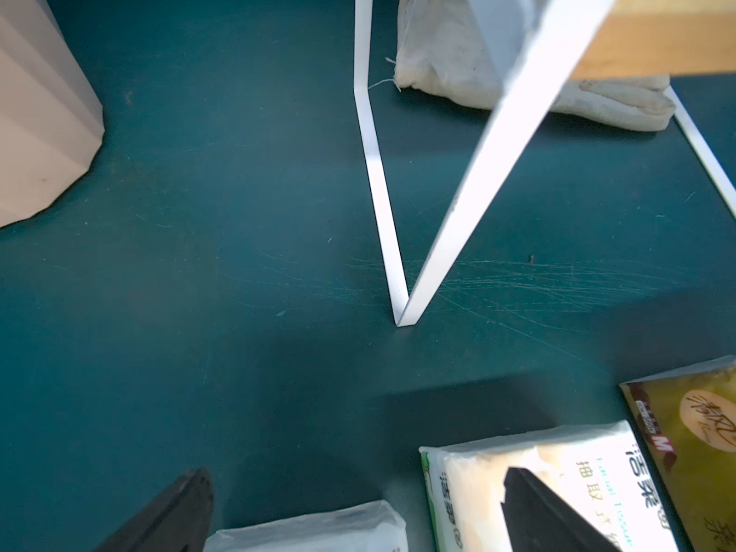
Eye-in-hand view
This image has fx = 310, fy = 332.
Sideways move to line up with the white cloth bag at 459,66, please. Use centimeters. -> Estimate: 8.0 cm to the right.
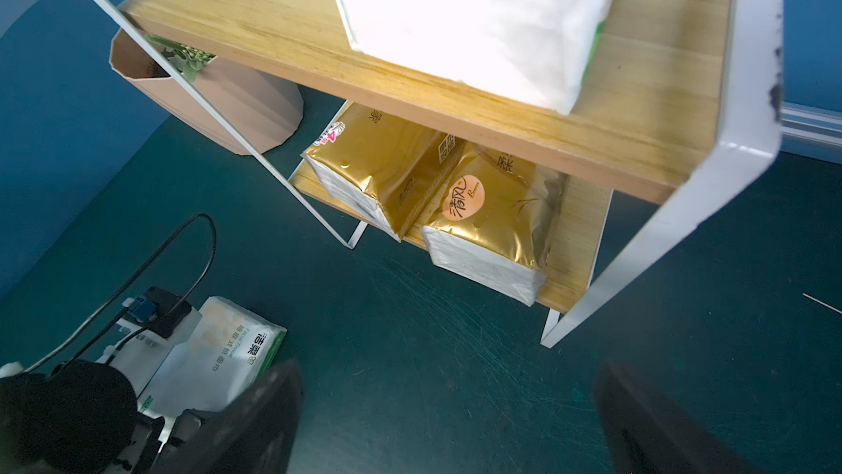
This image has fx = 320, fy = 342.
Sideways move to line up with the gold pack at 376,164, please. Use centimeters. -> Estimate: 5.1 cm to the left.
